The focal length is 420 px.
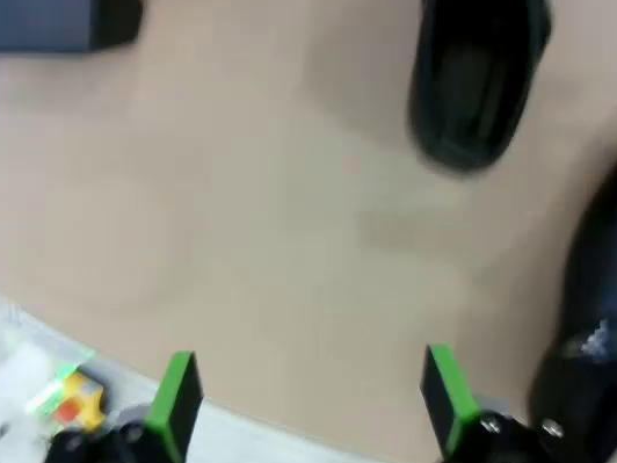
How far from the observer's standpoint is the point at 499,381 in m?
0.33

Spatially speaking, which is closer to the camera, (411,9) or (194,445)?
(411,9)

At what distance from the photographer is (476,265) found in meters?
0.31

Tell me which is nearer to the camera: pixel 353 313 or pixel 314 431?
pixel 353 313

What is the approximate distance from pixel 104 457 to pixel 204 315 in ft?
1.01

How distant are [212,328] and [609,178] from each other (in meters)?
0.37

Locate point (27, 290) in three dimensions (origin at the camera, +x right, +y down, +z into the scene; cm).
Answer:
(-37.4, 7.7, 47.1)

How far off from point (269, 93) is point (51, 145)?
10.34 inches

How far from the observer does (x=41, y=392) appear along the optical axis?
639 millimetres

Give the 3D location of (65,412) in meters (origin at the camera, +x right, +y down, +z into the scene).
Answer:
(-0.417, 0.310, 0.594)

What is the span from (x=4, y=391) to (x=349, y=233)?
0.69 m

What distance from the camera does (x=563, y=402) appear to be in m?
0.24

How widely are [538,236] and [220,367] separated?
315 mm

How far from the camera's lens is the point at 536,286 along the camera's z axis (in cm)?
29.7

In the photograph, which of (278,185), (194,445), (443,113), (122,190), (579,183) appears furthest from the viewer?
(194,445)

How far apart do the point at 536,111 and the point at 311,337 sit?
26.1cm

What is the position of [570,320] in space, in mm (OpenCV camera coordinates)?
(189, 64, 260)

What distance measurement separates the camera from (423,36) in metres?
0.21

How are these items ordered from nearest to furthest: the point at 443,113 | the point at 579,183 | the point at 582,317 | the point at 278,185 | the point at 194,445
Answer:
the point at 443,113, the point at 582,317, the point at 579,183, the point at 278,185, the point at 194,445

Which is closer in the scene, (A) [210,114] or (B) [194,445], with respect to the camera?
(A) [210,114]

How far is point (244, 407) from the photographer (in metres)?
0.41

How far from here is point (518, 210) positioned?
0.29 meters

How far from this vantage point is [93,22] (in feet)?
0.92
